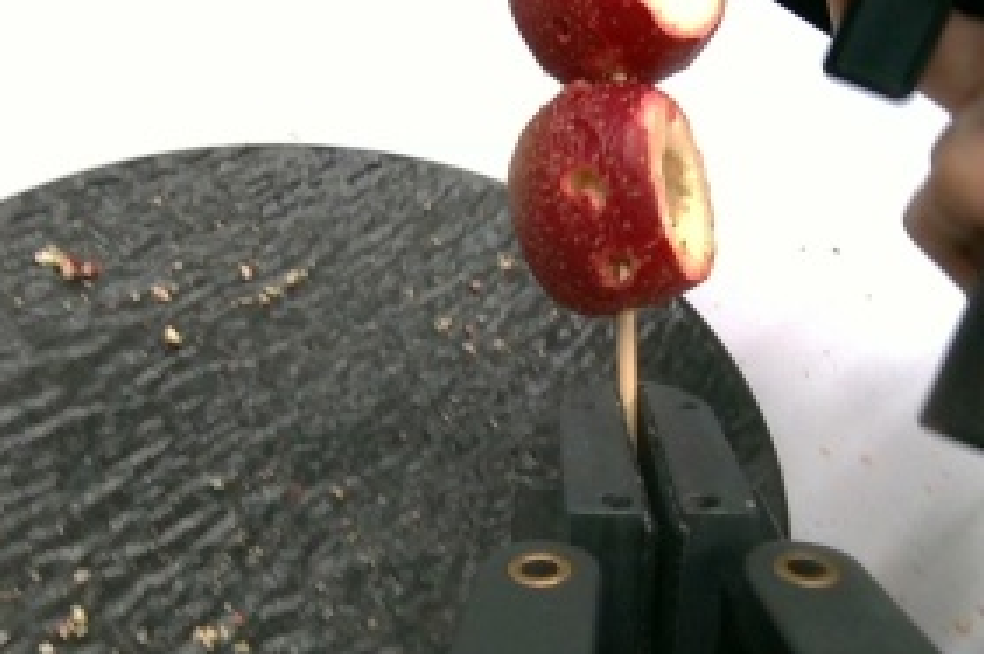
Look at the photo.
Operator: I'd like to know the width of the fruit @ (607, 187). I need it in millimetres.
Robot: About 24 millimetres.
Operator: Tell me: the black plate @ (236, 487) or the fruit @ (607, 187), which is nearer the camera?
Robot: The fruit.
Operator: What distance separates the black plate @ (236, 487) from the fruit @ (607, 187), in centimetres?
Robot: About 11.5 centimetres.
